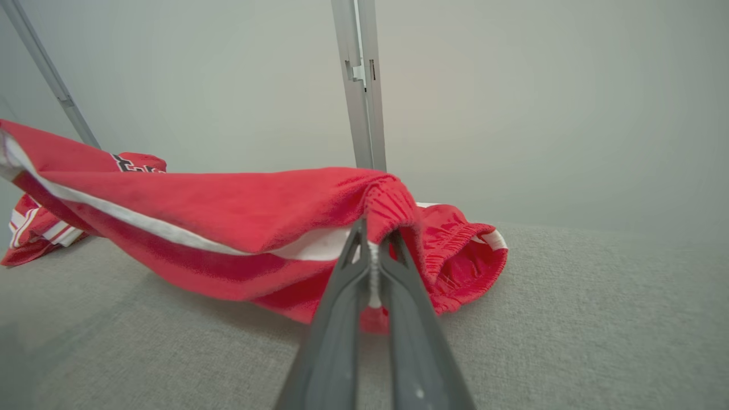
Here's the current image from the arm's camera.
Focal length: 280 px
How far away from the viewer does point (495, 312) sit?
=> 201 mm.
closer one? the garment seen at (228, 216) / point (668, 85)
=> The garment seen at (228, 216).
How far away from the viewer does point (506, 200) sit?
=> 566 mm.
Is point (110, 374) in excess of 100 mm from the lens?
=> Yes.
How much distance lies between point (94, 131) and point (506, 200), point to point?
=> 1292 mm.
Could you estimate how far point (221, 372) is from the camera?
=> 183 mm.
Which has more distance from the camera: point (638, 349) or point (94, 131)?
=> Point (94, 131).
